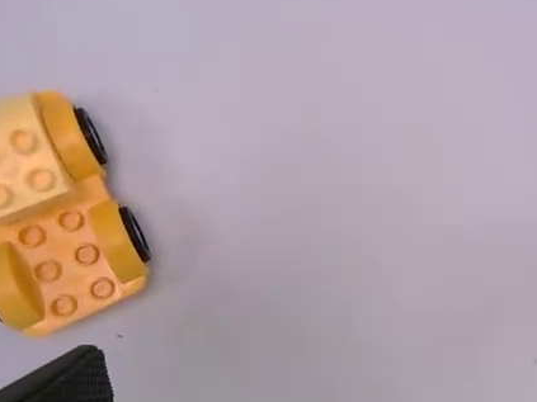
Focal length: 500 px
In the camera image, does the yellow car near (20, 161) fail to be on the gripper's left?
no
Cutting away the image from the bottom up, is the rounded yellow block near (6, 282) gone before the yellow car near (20, 161)?
yes
Measuring the yellow car near (20, 161)'s sideways offset from the gripper along the camera's left-to-right axis, is it negative or positive?
negative
For a grab at the centre of this view, which way should the robot correct to get the rounded yellow block near (6, 282), left or right?
left
